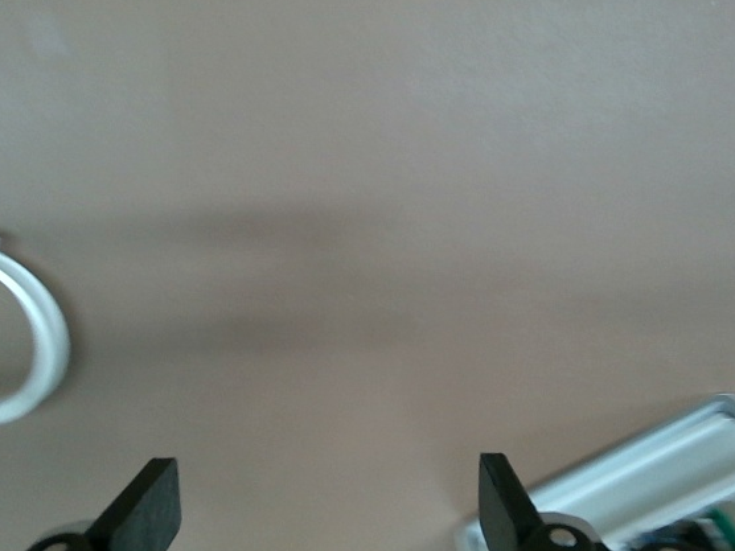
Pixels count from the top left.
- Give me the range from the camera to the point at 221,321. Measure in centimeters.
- It's roughly 45.1 centimeters from the lens.
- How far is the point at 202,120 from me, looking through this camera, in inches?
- Estimated at 16.0 inches.
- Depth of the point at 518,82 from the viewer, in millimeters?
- The camera is 398 millimeters from the point at 518,82.
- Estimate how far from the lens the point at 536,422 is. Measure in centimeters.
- It's about 47.6 centimeters away.
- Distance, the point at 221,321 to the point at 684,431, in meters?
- That's roughly 0.425 meters.
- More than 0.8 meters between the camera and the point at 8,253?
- no
